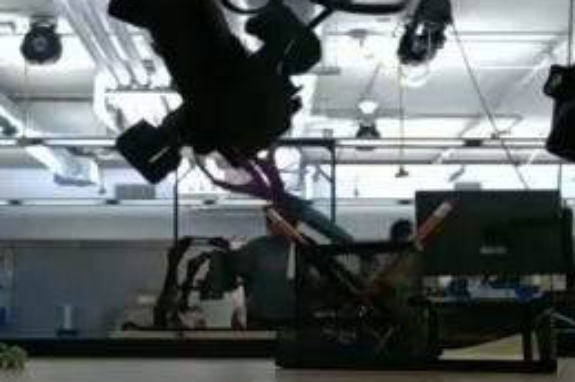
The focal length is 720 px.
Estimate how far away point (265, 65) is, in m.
0.554
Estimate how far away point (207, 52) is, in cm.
53.3
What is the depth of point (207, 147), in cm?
59.8
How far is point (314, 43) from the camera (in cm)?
60.3
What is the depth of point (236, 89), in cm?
54.5
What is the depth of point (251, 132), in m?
0.535
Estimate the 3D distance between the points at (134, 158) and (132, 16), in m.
0.123
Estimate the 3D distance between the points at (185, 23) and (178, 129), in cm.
10.6
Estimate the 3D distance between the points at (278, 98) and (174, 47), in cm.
8.5
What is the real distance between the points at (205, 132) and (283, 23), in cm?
11.5
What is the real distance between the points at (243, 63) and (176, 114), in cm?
7.5
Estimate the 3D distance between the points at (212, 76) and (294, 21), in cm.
10.4
